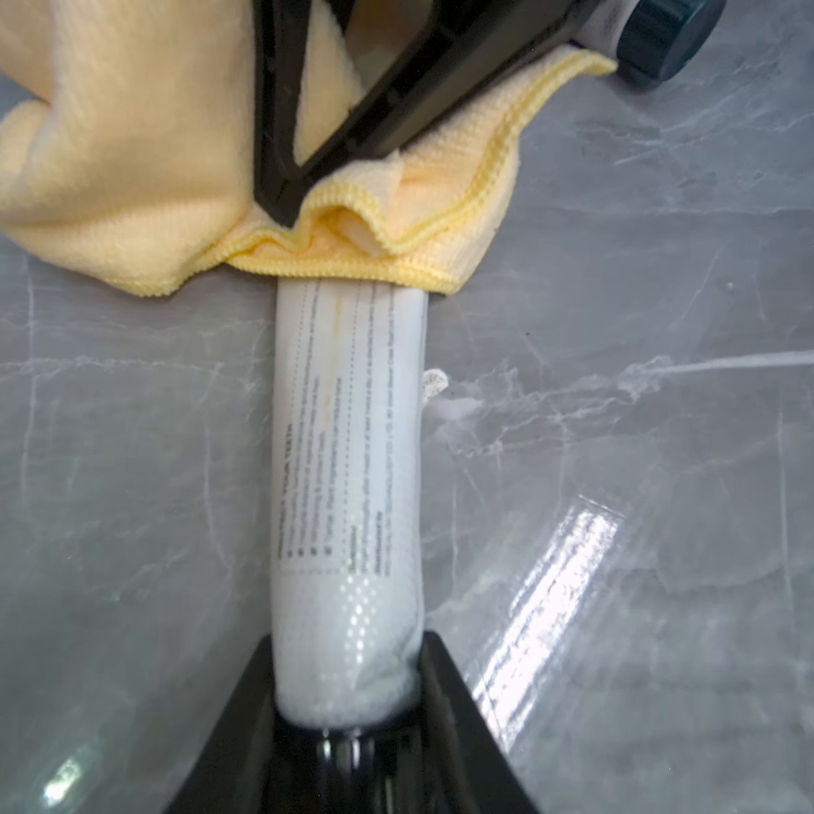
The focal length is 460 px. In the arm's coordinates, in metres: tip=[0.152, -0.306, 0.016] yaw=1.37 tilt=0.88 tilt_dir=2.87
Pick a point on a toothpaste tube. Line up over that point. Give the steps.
Toothpaste tube: pixel (349, 437)
Spot straight below the gripper: (351, 657)
Error right in the image: about -0.002 m
Error up in the image: about 0.039 m
Image right, in the arm's axes = (cos(yaw), sin(yaw)) = (cos(1.37), sin(1.37)) = (0.199, 0.980)
Image up, in the arm's axes = (-sin(yaw), cos(yaw)) = (-0.980, 0.199)
Move = error right * image right + error up * image up = -0.002 * (0.199, 0.980) + 0.039 * (-0.980, 0.199) = (-0.039, 0.006) m
New position = tip + move = (0.152, -0.306) + (-0.039, 0.006) = (0.113, -0.300) m
Length of the move = sqrt((-0.039)^2 + 0.006^2) = 0.039 m
Lined up before moving (within 0.02 m)? 0.039 >= 0.02, so no
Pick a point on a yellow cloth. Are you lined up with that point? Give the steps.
Yellow cloth: pixel (108, 176)
Spot straight below the gripper: (351, 657)
Error right in the image: about -0.053 m
Error up in the image: about 0.087 m
Image right, in the arm's axes = (cos(yaw), sin(yaw)) = (cos(1.37), sin(1.37)) = (0.199, 0.980)
Image up, in the arm's axes = (-sin(yaw), cos(yaw)) = (-0.980, 0.199)
Move = error right * image right + error up * image up = -0.053 * (0.199, 0.980) + 0.087 * (-0.980, 0.199) = (-0.096, -0.035) m
New position = tip + move = (0.152, -0.306) + (-0.096, -0.035) = (0.056, -0.341) m
Length of the move = sqrt((-0.096)^2 + (-0.035)^2) = 0.102 m
Lined up (within 0.02 m)? 0.102 >= 0.02, so no
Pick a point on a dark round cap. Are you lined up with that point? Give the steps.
Dark round cap: pixel (665, 35)
Spot straight below the gripper: (351, 657)
Error right in the image: about 0.107 m
Error up in the image: about 0.176 m
Image right, in the arm's axes = (cos(yaw), sin(yaw)) = (cos(1.37), sin(1.37)) = (0.199, 0.980)
Image up, in the arm's axes = (-sin(yaw), cos(yaw)) = (-0.980, 0.199)
Move = error right * image right + error up * image up = 0.107 * (0.199, 0.980) + 0.176 * (-0.980, 0.199) = (-0.151, 0.140) m
New position = tip + move = (0.152, -0.306) + (-0.151, 0.140) = (0.001, -0.166) m
Length of the move = sqrt((-0.151)^2 + 0.140^2) = 0.206 m
Lined up (within 0.02 m)? 0.206 >= 0.02, so no
